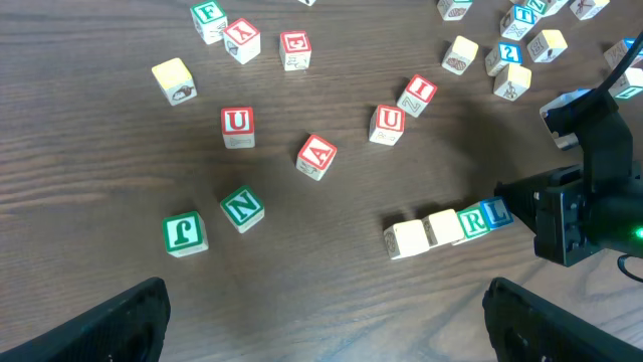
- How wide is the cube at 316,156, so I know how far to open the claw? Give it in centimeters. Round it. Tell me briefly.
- The width of the cube at 316,156 is 3 cm.
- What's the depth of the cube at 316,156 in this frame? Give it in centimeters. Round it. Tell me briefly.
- In this image, the depth of the cube at 316,156 is roughly 31 cm.
